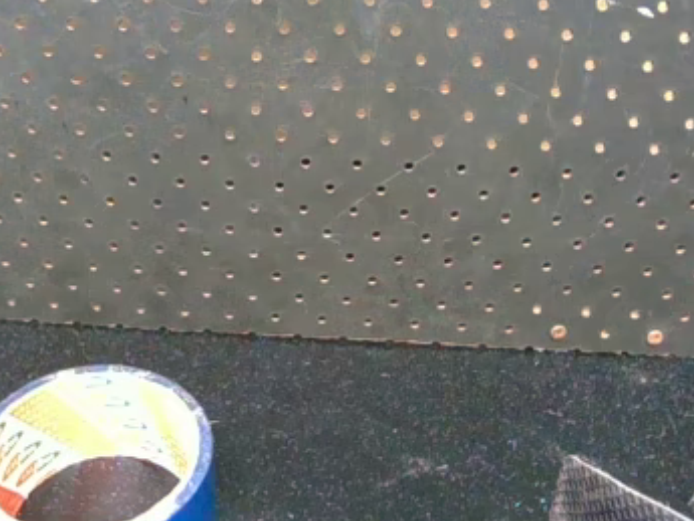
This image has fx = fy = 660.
| the surface at (530, 107) depth estimate (centimeters) | 30 |
| farther object (the tape at pixel (93, 489) | the surface at (503, 135)) | surface at (503, 135) |
| the tape at pixel (93, 489)–the surface at (417, 51) distance (centimeters) | 23 |
| more remote of the surface at (351, 147) and the surface at (61, 481) | surface at (351, 147) |
| distance camera to the surface at (312, 435) (centimeters) | 29 |
| the surface at (417, 51) range from camera (centimeters) | 28 |
| sensor-to-surface at (636, 11) distance (centimeters) | 28 |
| direct distance the surface at (312, 435)–the surface at (503, 135) (centimeters) | 16 |
